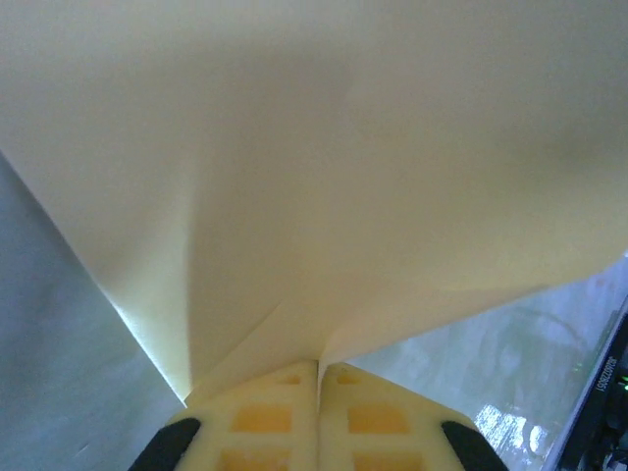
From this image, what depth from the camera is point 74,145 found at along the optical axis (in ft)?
0.21

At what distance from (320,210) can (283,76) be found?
0.103 ft

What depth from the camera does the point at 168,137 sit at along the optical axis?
0.07 meters

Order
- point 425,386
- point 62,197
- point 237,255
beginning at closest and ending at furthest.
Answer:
point 62,197 < point 237,255 < point 425,386

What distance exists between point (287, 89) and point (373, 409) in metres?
0.07

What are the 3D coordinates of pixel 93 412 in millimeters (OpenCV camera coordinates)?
(-37, 30, 64)

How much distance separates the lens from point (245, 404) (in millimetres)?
71

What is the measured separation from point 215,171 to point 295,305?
38mm

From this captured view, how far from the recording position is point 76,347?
0.06 metres

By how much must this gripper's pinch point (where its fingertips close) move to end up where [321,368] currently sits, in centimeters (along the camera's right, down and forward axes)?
(0.1, 0.0, -0.9)

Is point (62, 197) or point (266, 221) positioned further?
point (266, 221)

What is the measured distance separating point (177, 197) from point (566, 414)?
315 mm

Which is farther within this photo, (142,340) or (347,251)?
(347,251)

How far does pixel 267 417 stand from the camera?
7.2 centimetres

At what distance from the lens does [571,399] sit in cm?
27.6

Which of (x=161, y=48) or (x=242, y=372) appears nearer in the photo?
(x=161, y=48)

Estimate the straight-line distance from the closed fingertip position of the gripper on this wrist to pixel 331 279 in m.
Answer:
0.02

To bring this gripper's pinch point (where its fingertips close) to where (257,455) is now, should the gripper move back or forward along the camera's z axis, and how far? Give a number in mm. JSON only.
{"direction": "back", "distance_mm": 36}

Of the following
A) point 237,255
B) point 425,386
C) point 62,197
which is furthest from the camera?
point 425,386

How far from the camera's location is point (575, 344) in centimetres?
26.4

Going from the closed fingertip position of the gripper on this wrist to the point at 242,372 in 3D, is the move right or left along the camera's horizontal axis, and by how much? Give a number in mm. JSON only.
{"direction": "left", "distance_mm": 17}

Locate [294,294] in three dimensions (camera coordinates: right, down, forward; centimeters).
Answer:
(-0.5, 1.5, 9.4)

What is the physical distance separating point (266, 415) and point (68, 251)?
45 mm

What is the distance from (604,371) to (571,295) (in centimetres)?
13.7

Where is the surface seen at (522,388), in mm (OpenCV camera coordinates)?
(110, 81, 202)

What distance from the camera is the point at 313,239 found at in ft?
0.31

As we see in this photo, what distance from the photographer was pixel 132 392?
68 millimetres
